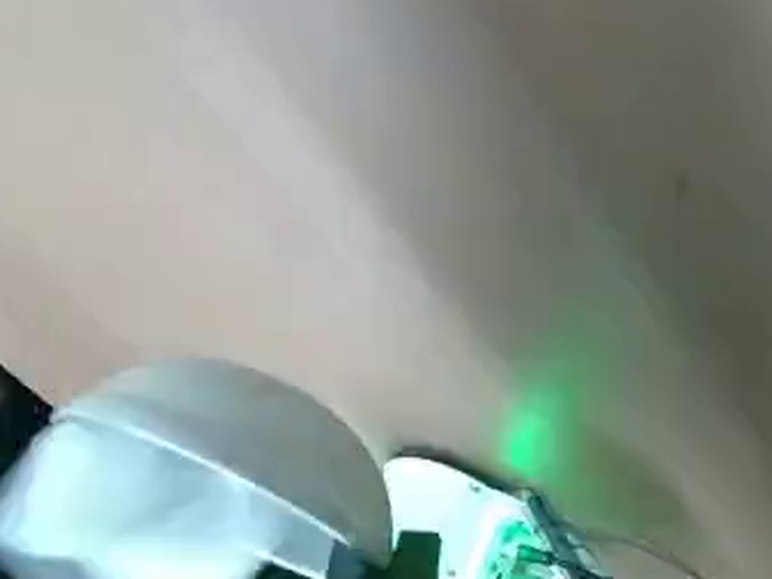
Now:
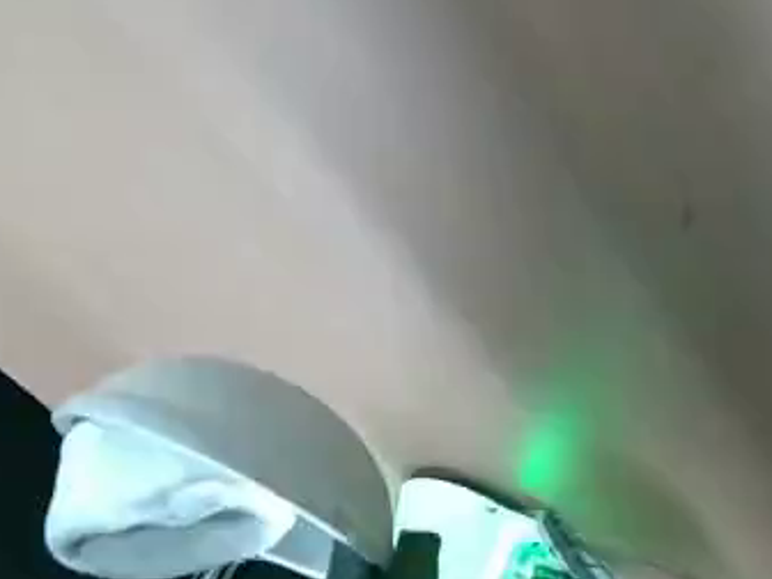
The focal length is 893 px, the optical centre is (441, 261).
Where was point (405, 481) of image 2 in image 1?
[389, 460]
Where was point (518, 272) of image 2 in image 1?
[507, 249]
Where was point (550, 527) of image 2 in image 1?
[534, 507]
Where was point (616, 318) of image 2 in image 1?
[607, 296]
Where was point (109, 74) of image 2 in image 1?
[88, 41]
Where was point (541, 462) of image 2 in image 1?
[526, 443]
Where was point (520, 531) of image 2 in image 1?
[504, 511]
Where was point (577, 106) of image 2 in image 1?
[572, 78]
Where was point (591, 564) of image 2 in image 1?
[575, 544]
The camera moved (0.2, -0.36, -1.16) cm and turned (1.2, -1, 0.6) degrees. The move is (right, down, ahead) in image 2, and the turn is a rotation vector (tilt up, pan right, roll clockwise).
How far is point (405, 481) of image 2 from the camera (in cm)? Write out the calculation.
Match in image 1: (389, 460)
Lens distortion: small
With the camera's turn undone = (389, 460) rotated by (-1.2, 1, -0.6) degrees = (407, 480)
Parallax in x = 407 - 405 = 2 px, too small to triangulate
Estimated depth ~ 86.9 cm
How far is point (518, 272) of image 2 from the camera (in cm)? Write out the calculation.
Match in image 1: (507, 249)
Lens distortion: small
With the camera's turn undone = (507, 249) rotated by (-1.2, 1, -0.6) degrees = (523, 267)
Parallax in x = 523 - 518 = 5 px, too small to triangulate
Estimated depth ~ 57.0 cm
